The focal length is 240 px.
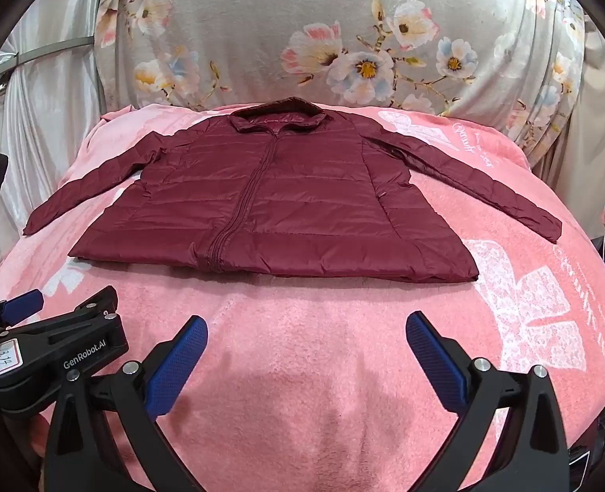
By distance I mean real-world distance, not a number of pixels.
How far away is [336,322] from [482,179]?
0.464m

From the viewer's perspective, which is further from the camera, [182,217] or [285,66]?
[285,66]

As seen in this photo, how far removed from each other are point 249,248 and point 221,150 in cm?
32.0

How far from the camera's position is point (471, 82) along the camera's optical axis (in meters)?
0.522

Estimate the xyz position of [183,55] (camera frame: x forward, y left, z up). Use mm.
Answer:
(517, 377, 597)

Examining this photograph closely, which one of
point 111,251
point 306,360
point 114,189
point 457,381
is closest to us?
point 457,381

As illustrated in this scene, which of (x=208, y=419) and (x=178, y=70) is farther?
(x=178, y=70)

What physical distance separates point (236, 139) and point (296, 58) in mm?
338

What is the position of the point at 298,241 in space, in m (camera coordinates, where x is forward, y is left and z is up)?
(0.225, 0.004, 0.004)

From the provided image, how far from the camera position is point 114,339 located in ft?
0.270

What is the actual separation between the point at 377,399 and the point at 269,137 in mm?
524

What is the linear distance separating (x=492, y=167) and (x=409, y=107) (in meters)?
0.354

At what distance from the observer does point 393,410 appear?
141mm

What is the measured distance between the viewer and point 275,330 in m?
0.193

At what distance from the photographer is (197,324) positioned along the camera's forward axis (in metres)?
0.100

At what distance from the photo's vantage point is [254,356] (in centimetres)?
17.5

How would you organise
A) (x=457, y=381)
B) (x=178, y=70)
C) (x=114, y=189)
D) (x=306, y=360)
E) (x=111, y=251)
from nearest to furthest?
(x=457, y=381) → (x=306, y=360) → (x=111, y=251) → (x=114, y=189) → (x=178, y=70)

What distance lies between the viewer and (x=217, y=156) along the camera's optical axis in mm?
417

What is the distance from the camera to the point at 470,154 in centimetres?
53.2

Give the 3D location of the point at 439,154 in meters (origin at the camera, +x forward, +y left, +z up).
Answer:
(0.449, -0.302, 0.202)

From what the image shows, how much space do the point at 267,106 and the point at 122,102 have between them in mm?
606

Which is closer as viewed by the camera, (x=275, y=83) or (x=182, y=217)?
(x=182, y=217)

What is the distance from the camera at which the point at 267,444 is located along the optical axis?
0.403ft
